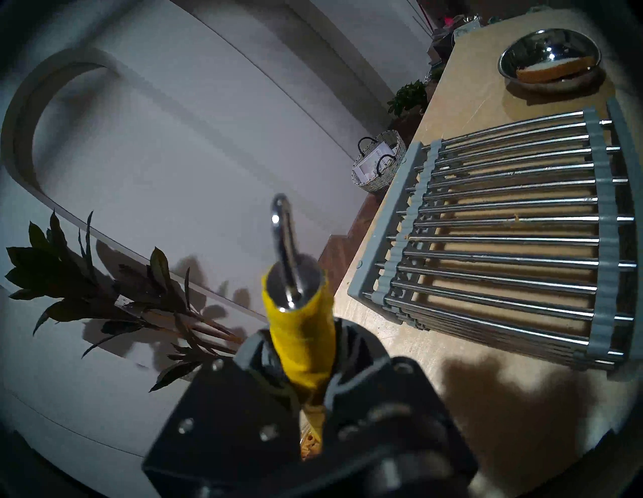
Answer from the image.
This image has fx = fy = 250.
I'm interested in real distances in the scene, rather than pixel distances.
[request] Any idea how far the spot at pixel (412, 19) is from the spot at pixel (424, 103)?
[reply] ~1.69 meters
[request] The spot at pixel (202, 219) and the spot at pixel (412, 19): which of them is farther from the lens?
[reply] the spot at pixel (412, 19)
[request] Tell me the distance from the viewpoint to the spot at pixel (267, 6).
[reply] ~1.51 meters
